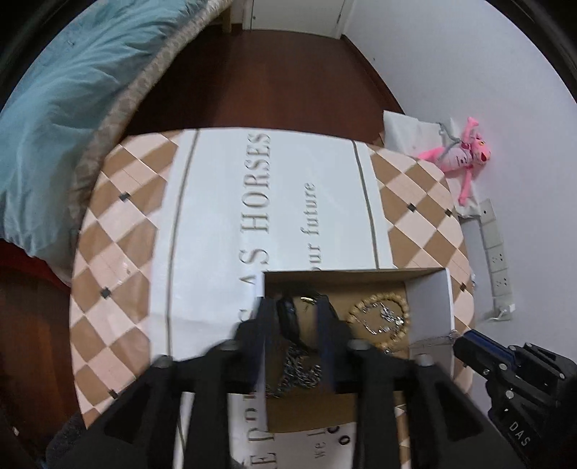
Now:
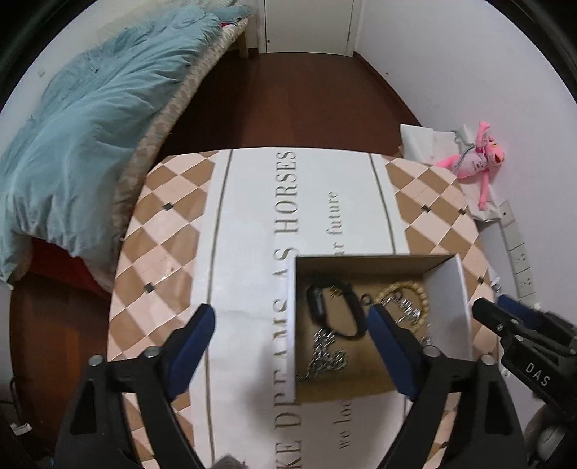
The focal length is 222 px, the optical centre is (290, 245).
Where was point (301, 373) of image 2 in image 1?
[271, 389]
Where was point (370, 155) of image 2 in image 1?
[354, 144]
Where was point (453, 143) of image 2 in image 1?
[437, 134]
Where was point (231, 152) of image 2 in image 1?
[197, 132]
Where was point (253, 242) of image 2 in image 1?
[216, 241]
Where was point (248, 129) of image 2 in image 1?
[223, 108]
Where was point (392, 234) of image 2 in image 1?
[374, 235]
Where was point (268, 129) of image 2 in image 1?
[244, 106]
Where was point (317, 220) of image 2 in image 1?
[290, 217]
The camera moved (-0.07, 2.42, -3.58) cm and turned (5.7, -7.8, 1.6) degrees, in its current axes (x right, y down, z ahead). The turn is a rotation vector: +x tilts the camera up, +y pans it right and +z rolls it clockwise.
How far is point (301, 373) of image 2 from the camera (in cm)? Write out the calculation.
Same point in image 1: (271, 389)
Lens distortion: too large to triangulate
Estimated depth ≈ 20.5 cm
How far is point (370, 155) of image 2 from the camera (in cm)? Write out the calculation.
Same point in image 1: (354, 144)
Lens distortion: too large to triangulate
Estimated depth ≈ 33.3 cm
